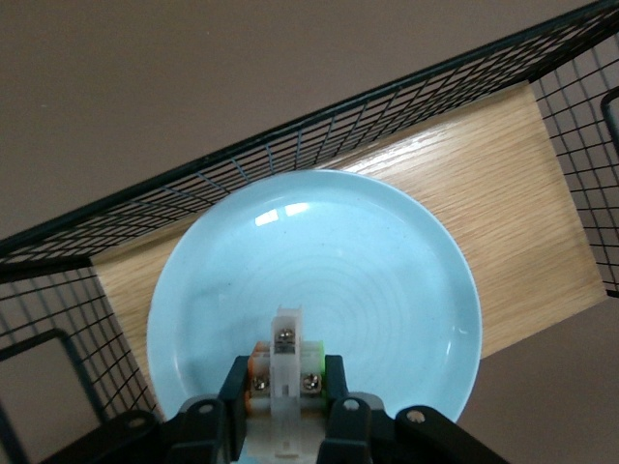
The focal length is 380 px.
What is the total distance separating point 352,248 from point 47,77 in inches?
13.71

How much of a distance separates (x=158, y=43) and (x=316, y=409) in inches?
14.83

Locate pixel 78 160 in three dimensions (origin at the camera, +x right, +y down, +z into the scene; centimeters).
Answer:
(-22.8, -7.3, 36.2)

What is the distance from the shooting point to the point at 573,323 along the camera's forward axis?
420mm

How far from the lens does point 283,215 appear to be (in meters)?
0.216

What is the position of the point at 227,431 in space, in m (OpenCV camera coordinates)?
(-0.027, 0.062, 0.118)

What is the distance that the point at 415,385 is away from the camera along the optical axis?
23.0 cm

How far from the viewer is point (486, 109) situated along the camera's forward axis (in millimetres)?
233

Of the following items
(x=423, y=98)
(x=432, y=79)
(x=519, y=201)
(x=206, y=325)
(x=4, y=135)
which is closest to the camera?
(x=432, y=79)

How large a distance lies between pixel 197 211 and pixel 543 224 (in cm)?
21.6

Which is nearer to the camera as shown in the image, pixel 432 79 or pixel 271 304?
pixel 432 79

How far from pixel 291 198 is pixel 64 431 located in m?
0.352

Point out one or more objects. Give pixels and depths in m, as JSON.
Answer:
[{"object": "plate", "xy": [367, 281], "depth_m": 0.226}]

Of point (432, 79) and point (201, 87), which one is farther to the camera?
point (201, 87)

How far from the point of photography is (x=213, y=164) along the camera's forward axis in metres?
0.130

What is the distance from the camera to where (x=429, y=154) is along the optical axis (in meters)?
0.230

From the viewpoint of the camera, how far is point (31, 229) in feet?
0.405

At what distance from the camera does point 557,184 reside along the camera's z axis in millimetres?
239
